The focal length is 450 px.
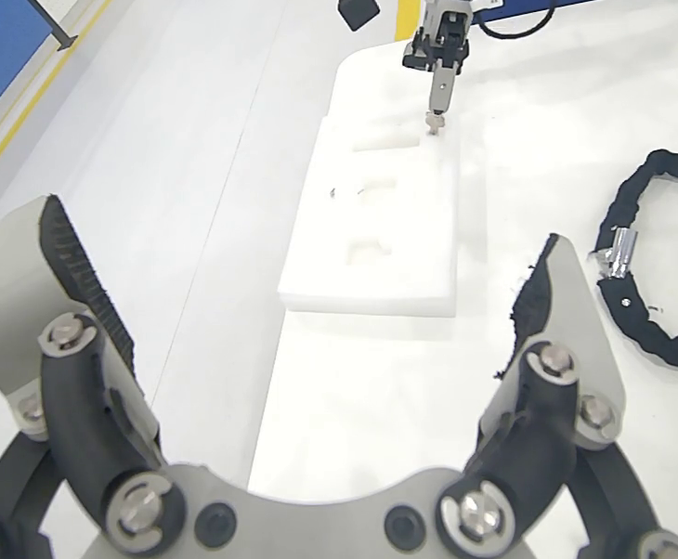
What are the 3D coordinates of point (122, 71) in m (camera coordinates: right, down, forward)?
(-1.277, -1.214, 2.392)

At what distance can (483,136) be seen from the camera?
1.963 feet

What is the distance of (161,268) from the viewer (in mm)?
1513

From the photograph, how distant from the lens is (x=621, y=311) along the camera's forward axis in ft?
1.41

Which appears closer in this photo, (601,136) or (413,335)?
(413,335)

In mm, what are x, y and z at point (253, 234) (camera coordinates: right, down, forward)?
(-282, -147, 1450)

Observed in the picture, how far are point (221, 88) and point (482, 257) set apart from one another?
5.910 feet

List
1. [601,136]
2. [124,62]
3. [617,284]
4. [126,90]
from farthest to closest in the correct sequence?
[124,62], [126,90], [601,136], [617,284]

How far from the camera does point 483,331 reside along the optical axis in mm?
478

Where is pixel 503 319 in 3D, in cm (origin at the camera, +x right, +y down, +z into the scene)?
(16.9, 4.1, 47.6)

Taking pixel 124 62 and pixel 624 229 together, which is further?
pixel 124 62

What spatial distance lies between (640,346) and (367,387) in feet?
0.85

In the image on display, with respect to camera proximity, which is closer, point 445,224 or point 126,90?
point 445,224

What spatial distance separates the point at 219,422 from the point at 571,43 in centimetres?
112.5

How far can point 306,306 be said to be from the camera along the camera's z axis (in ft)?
1.80

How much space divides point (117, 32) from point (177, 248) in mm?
2209

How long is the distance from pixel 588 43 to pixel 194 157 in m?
1.50

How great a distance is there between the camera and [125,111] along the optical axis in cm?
212.7

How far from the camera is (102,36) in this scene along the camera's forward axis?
2.78 m

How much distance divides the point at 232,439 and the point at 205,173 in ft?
3.27

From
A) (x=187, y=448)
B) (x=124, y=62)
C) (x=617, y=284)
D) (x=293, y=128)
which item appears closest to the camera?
(x=617, y=284)

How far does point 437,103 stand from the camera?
1.695 feet

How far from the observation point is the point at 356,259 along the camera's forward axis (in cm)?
53.2
